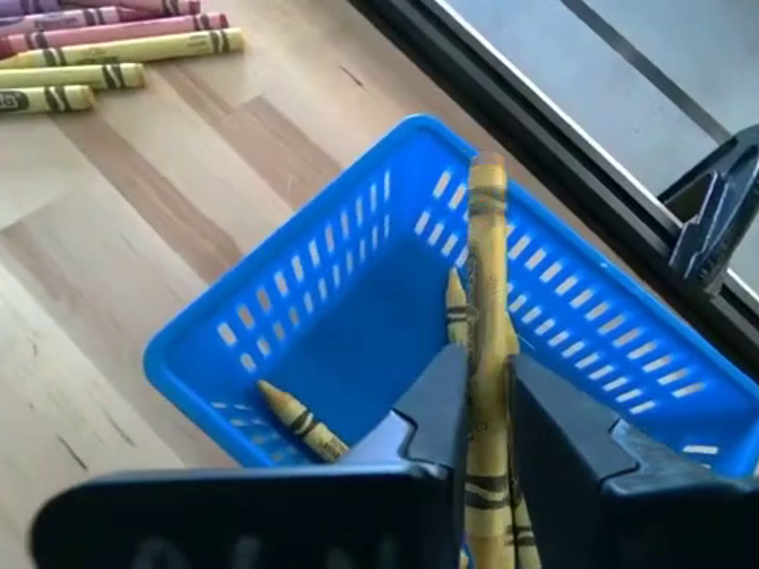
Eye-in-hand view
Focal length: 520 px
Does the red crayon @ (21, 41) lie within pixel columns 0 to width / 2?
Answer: Yes
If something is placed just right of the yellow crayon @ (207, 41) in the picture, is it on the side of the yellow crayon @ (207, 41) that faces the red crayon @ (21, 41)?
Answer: No
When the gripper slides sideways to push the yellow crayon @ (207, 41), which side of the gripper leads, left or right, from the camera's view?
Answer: Left
